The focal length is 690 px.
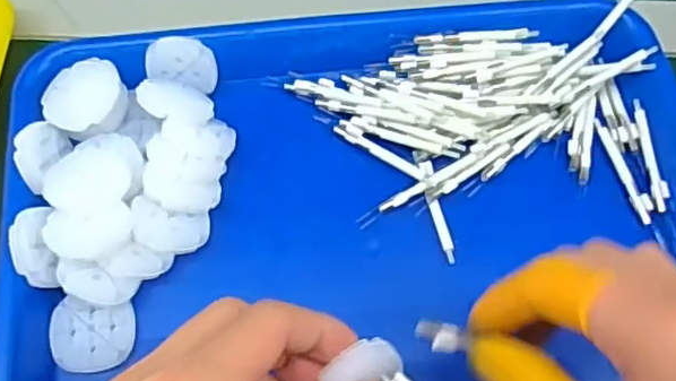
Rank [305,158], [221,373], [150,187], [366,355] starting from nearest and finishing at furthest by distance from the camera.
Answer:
[221,373]
[366,355]
[150,187]
[305,158]

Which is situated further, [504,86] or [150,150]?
[504,86]

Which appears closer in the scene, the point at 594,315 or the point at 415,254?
the point at 594,315

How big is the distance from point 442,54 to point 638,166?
115 millimetres

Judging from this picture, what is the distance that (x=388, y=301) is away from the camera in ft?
1.05

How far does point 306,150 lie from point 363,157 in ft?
0.09

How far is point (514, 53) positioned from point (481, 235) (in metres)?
0.10

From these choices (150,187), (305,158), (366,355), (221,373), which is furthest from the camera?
(305,158)

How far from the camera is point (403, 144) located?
349 mm

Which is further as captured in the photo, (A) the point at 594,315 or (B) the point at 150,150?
(B) the point at 150,150

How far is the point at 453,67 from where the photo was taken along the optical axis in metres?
0.36

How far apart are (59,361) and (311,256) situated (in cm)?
11.9

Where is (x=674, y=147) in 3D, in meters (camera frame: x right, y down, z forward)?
(0.168, -0.022, 0.350)

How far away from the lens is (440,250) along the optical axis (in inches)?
12.92

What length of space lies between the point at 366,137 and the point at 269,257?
80 mm

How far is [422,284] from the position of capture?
12.75 inches

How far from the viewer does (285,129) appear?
1.144ft

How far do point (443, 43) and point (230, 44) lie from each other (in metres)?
0.12

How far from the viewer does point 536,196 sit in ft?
1.14

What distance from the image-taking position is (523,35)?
37.1cm

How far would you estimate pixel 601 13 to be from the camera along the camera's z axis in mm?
379

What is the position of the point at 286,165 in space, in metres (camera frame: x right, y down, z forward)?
(-0.026, -0.013, 0.341)

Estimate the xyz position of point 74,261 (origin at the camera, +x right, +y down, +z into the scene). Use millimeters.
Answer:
(-113, 30, 289)
